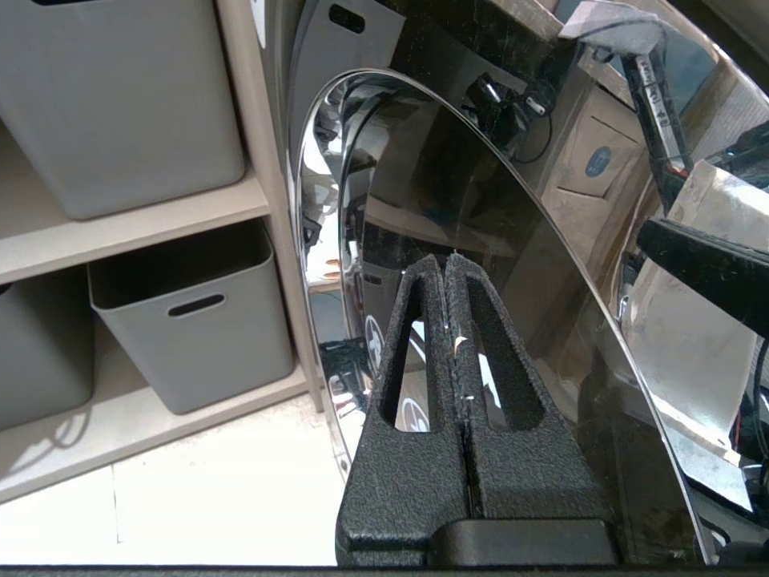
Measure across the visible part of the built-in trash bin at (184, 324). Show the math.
Real size: about 23.6 cm
Endpoints: (119, 342), (280, 299)
Size in the image = sqrt((280 - 119)^2 + (342 - 299)^2) = 167 px
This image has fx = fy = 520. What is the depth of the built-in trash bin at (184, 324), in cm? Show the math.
Depth = focal length * real size / size in the image = 520 * 23.6 / 167 = 73.5 cm
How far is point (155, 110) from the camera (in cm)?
58.8
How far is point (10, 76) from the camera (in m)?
0.511
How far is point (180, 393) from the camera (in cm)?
86.8
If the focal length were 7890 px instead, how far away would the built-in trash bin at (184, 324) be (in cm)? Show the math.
Depth = focal length * real size / size in the image = 7890 * 23.6 / 167 = 1115.0 cm
